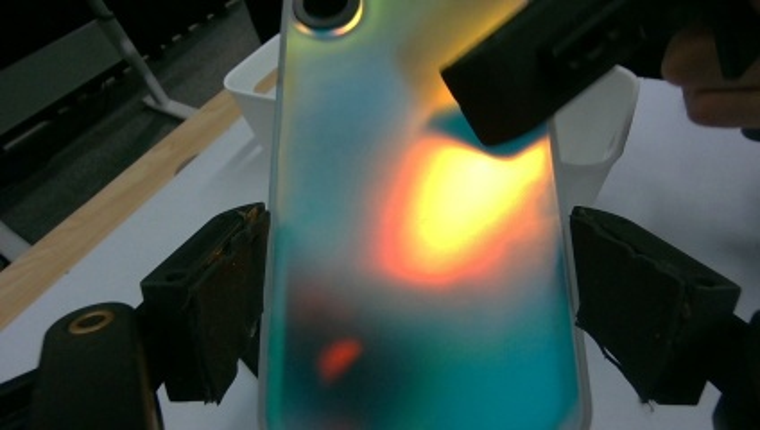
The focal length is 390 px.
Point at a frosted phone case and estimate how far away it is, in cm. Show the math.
Pixel: (418, 321)
Opposite edges: (273, 215), (558, 215)
Span in the image = 558 − 273 = 285 px
True span ≈ 6.8 cm
Depth = focal length × true span / span in the image = 390 × 6.8 / 285 = 9.3 cm
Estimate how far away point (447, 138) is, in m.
0.100
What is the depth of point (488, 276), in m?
0.089
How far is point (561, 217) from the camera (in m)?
0.091
